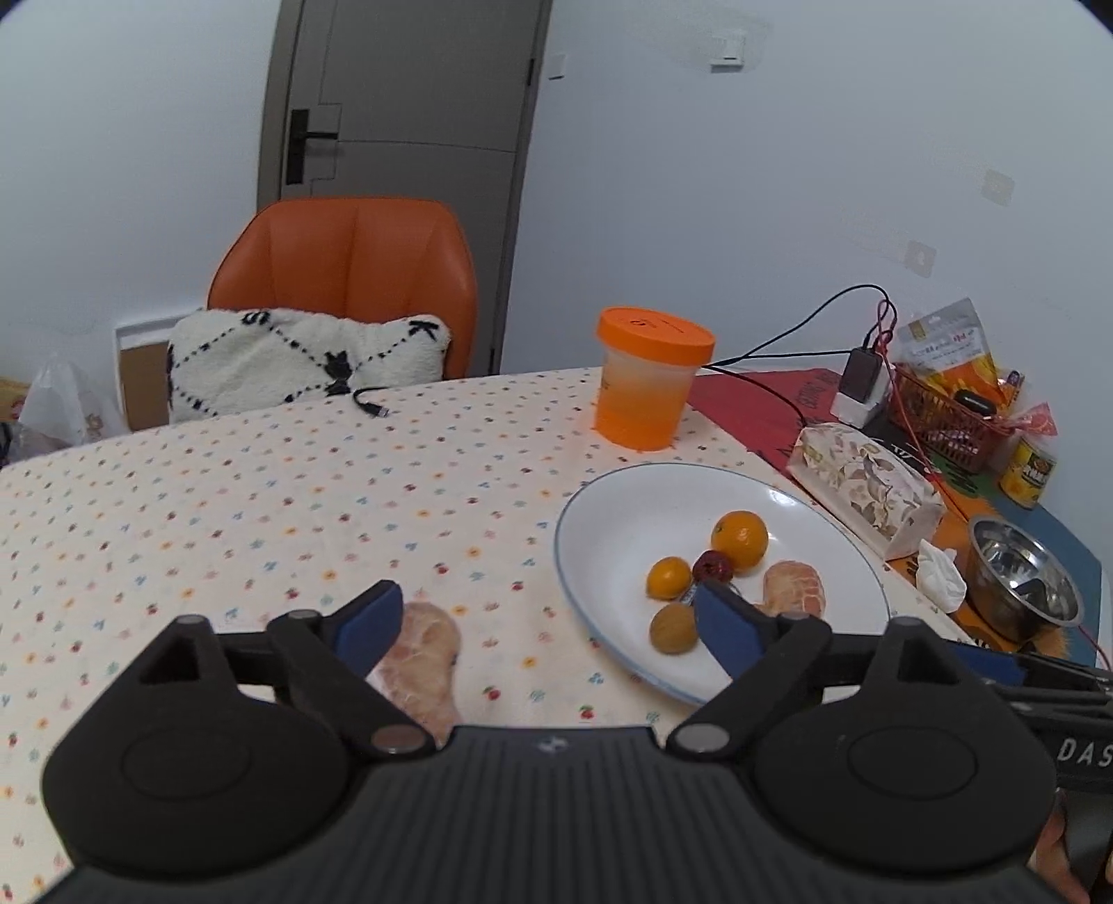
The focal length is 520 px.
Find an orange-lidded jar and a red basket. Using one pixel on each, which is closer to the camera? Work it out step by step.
Orange-lidded jar: at (652, 379), depth ≈ 42.4 cm
Red basket: at (950, 416), depth ≈ 57.5 cm
Comparison: 42.4 < 57.5
Answer: orange-lidded jar
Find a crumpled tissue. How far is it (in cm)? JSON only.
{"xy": [943, 574], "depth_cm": 30.5}
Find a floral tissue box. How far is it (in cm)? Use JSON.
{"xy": [865, 485], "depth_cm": 37.6}
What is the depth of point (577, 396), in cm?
53.7
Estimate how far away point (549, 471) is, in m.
0.404
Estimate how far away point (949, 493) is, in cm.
49.9
